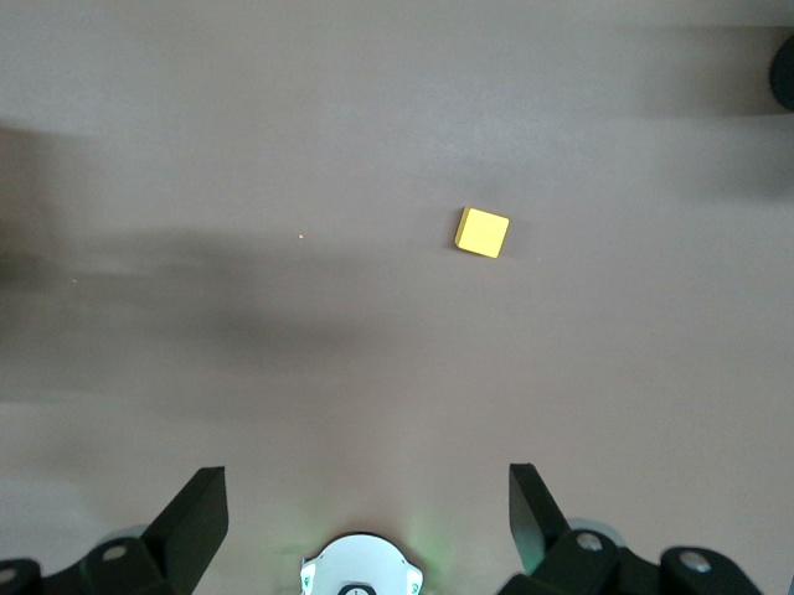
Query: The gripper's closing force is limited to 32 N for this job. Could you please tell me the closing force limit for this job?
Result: 32 N
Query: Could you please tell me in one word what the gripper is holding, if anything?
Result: Nothing
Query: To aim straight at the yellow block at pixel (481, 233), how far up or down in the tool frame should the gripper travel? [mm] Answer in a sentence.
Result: Moving 90 mm up aligns it.
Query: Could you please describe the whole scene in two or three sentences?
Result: A small yellow block rests on a plain grey surface with soft shadows across it. Two black gripper fingers reach in from the lower corners, with a rounded white part between them. A dark rounded object is partly visible at the upper right edge.
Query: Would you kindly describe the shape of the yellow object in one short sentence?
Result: It looks like a small cube.
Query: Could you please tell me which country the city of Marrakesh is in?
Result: Morocco
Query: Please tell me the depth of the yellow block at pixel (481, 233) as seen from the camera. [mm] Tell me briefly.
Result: Estimated at 577 mm.
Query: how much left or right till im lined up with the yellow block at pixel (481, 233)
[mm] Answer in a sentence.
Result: My estimate is 113 mm right.
